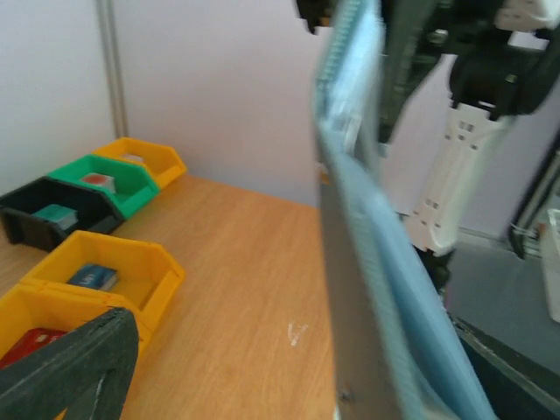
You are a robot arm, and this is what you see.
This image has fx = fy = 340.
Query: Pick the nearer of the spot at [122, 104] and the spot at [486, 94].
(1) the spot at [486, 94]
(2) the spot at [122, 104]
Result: (1)
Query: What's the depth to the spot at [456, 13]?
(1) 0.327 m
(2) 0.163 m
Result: (2)
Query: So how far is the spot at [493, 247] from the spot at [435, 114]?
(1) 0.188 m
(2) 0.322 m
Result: (2)
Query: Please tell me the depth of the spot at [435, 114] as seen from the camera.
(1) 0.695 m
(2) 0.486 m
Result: (1)
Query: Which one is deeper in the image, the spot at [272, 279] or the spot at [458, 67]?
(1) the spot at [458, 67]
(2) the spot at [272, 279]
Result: (2)
